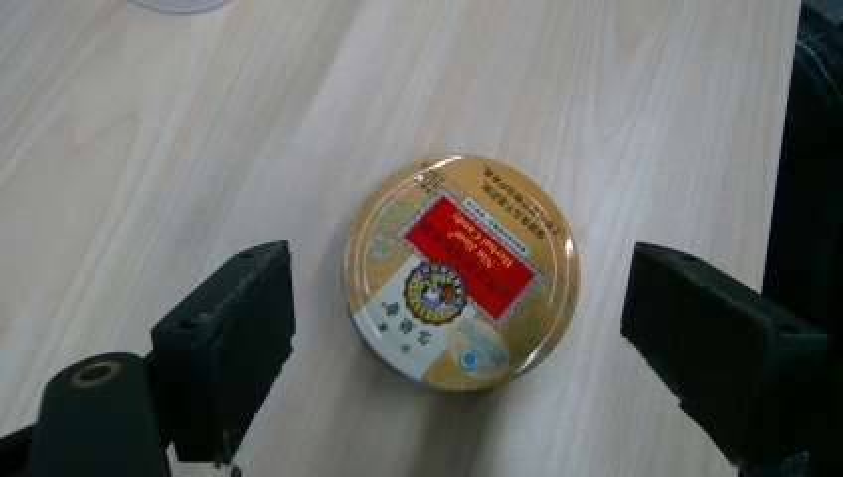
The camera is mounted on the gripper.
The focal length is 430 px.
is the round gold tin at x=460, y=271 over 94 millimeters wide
No
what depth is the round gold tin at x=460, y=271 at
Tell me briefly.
The camera is separated from the round gold tin at x=460, y=271 by 12.6 centimeters.
